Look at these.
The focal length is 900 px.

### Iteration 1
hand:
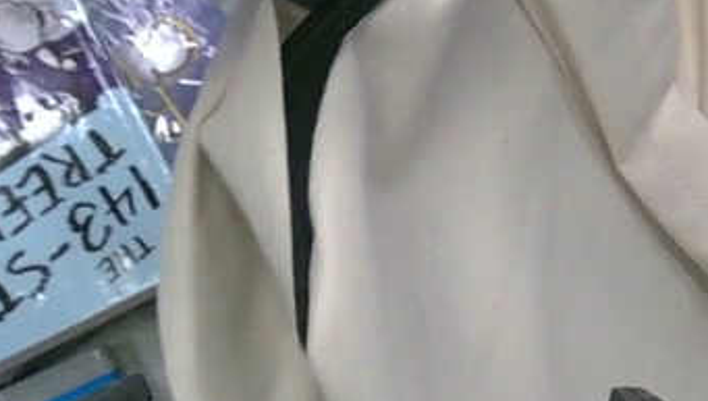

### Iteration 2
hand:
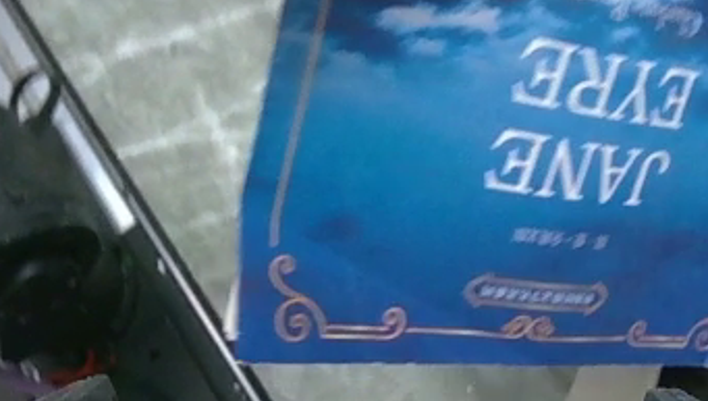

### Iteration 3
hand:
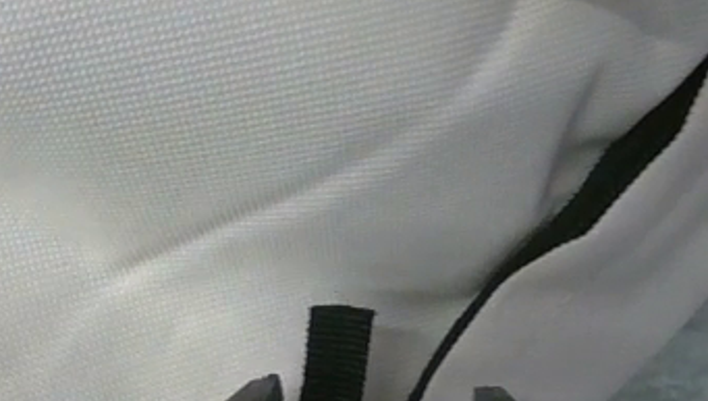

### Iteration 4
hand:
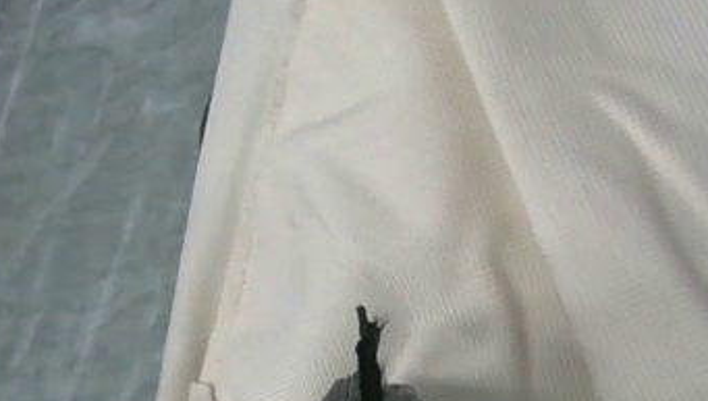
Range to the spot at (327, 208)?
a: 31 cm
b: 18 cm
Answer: b
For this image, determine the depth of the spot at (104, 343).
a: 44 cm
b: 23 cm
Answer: a
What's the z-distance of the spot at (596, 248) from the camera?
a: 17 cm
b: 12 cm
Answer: a
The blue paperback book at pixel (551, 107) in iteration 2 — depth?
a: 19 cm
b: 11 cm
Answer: a
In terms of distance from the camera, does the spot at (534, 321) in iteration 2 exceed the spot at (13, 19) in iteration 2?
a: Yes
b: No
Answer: b
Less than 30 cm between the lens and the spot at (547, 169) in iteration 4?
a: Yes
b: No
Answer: a
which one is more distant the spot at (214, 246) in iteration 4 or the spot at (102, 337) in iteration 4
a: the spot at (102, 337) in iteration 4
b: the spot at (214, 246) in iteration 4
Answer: a
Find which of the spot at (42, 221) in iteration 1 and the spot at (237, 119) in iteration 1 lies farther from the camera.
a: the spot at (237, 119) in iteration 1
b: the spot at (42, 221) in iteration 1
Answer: b
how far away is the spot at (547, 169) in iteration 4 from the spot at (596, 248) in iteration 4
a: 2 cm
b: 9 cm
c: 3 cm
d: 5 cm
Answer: a
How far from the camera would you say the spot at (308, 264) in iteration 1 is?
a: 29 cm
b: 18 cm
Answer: b
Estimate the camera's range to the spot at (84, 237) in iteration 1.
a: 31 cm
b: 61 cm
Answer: a
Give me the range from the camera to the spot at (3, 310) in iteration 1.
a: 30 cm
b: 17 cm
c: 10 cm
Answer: a
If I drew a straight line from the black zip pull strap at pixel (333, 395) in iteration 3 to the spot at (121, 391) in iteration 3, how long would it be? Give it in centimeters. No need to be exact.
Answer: 4 cm
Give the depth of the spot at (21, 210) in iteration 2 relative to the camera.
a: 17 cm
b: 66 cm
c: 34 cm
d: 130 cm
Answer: c
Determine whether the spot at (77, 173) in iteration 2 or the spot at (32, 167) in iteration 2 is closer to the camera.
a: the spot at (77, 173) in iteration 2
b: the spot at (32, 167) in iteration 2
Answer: b
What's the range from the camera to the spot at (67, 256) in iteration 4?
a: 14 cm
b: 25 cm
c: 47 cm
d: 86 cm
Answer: c
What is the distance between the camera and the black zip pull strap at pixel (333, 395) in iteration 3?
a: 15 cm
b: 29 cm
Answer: a
